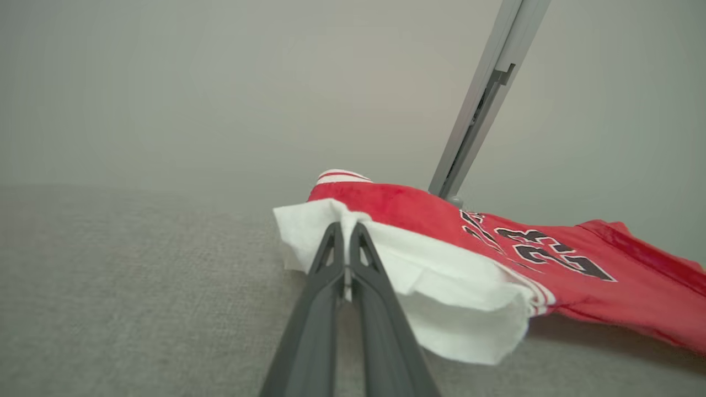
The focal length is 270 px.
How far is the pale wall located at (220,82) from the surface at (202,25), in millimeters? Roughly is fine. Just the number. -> 89
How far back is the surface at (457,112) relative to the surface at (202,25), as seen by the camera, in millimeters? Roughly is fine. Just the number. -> 90
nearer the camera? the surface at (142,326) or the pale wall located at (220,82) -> surface at (142,326)
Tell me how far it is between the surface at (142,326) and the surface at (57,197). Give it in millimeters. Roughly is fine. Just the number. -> 167
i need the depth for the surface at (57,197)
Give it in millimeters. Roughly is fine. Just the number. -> 205
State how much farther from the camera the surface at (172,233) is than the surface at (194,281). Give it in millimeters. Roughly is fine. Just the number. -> 31
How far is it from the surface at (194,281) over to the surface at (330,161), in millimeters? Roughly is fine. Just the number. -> 435
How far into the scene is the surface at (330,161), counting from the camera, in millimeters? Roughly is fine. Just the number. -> 569
